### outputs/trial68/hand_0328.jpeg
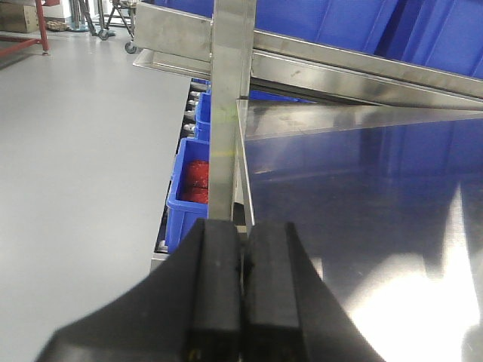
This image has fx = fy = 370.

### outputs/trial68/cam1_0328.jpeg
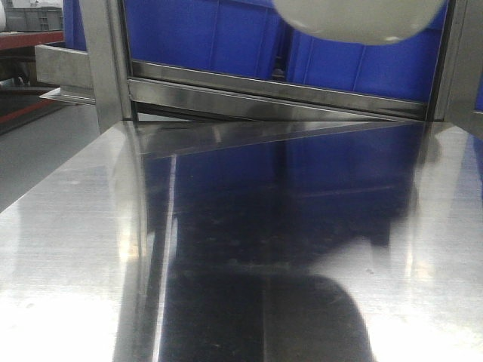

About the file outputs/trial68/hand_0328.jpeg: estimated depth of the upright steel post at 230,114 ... 633 mm
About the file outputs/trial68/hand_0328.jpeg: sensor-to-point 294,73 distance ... 623 mm
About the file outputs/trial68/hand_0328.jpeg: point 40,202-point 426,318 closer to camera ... point 426,318
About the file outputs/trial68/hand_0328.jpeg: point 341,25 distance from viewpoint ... 718 mm
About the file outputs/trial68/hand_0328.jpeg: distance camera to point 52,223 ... 1351 mm
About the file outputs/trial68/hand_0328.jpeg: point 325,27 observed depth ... 716 mm
